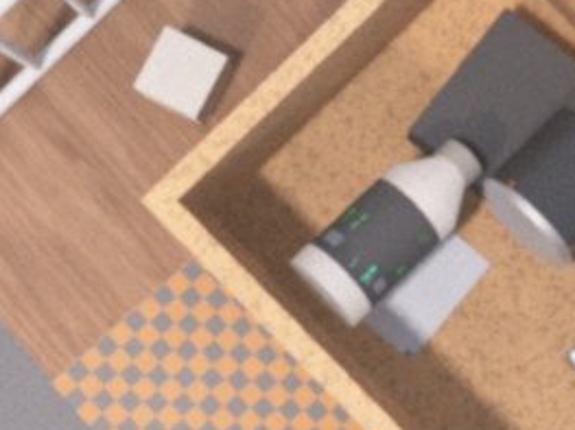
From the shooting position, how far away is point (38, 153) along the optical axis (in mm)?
912

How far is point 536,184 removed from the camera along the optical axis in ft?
2.44

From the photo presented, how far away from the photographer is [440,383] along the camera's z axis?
88.3 centimetres

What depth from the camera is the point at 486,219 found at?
0.89 meters

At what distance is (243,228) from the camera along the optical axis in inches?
35.30

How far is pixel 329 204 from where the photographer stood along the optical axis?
89.4 cm

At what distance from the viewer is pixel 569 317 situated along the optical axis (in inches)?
34.62

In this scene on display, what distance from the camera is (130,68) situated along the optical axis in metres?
0.91
